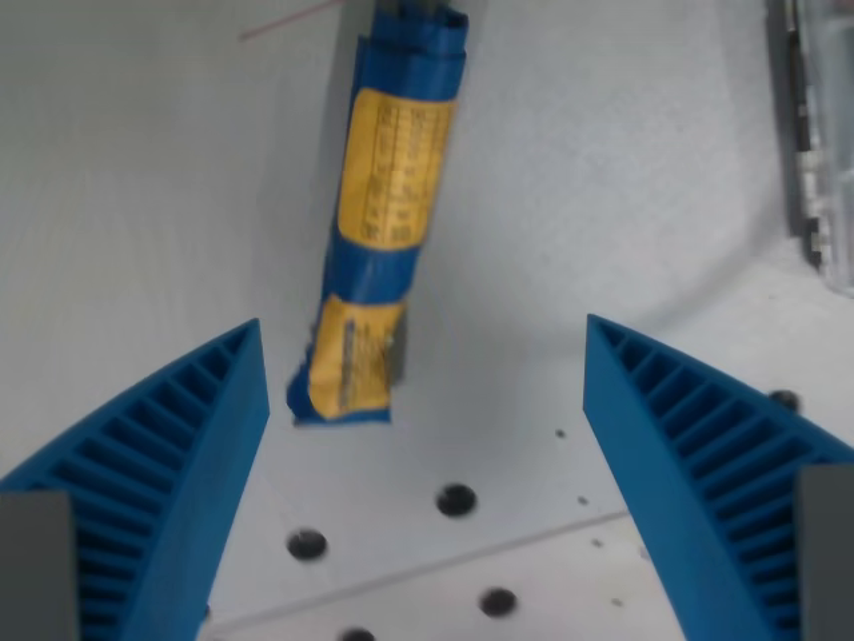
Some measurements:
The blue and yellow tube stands 1.5 inches high.
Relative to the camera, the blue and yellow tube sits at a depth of 9.5 inches.
